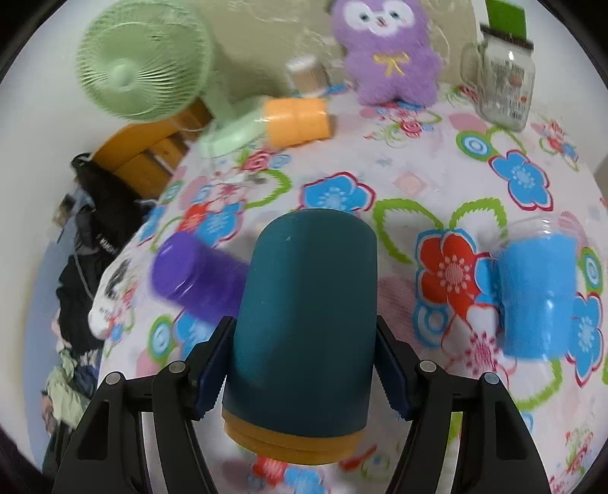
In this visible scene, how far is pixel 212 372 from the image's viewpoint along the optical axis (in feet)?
0.26

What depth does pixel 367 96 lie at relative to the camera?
10.07 inches

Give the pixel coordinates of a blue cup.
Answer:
(536, 296)

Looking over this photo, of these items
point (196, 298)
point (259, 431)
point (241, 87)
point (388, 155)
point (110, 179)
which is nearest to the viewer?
point (259, 431)

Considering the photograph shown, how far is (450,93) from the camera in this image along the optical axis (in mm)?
238

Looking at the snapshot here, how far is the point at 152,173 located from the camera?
63.7 cm

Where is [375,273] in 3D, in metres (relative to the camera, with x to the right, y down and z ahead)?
(0.035, 0.007, 0.110)

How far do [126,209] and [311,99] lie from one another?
2.679 ft

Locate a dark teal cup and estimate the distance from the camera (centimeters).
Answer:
(304, 315), 8.8 centimeters

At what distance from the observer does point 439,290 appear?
14.9 centimetres

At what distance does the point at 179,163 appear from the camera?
56.3 centimetres

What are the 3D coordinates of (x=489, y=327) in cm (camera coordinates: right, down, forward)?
(13.3, 4.8, 12.2)

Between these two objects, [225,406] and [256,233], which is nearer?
[225,406]

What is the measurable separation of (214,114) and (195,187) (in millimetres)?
135

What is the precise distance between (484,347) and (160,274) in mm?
231

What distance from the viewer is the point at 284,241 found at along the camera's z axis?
0.10 meters

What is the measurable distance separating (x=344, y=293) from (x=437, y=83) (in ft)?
1.34

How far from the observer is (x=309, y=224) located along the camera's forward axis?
4.14 inches

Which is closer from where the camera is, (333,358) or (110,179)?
(333,358)
